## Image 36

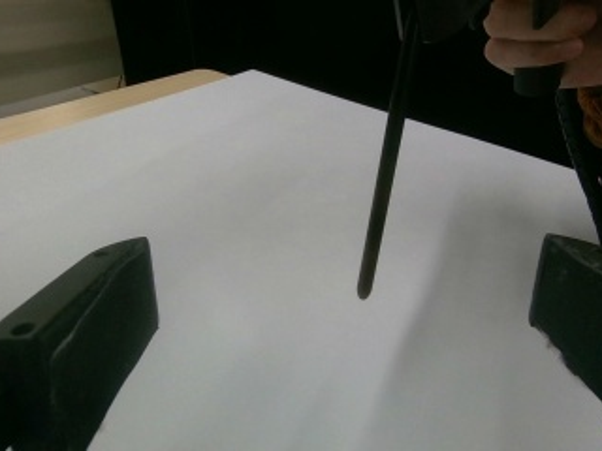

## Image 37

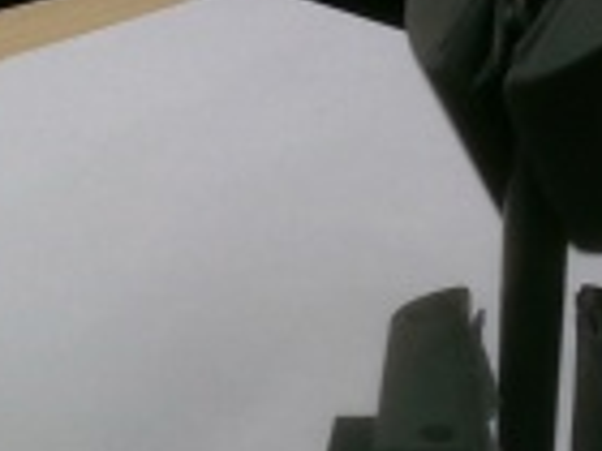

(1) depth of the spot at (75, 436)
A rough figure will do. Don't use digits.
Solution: two hundred seventy-two millimetres
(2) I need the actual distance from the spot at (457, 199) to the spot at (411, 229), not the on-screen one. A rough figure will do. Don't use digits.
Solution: thirty-six millimetres
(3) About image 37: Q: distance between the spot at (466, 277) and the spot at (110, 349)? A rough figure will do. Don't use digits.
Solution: one hundred thirty-five millimetres
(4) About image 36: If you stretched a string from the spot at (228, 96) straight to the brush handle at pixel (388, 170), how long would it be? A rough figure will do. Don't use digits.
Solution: four hundred thirty-five millimetres
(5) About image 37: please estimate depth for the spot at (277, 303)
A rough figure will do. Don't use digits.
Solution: three hundred thirty-two millimetres
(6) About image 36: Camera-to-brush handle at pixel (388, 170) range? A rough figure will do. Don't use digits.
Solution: one hundred forty-six millimetres
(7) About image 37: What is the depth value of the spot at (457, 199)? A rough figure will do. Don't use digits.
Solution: four hundred seven millimetres
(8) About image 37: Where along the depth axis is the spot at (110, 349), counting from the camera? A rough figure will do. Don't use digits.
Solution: three hundred five millimetres
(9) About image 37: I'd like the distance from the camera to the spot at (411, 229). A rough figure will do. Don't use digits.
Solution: three hundred eighty-three millimetres
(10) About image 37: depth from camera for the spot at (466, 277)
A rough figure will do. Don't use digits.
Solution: three hundred fifty-five millimetres
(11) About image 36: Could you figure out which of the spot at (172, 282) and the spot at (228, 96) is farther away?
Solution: the spot at (228, 96)
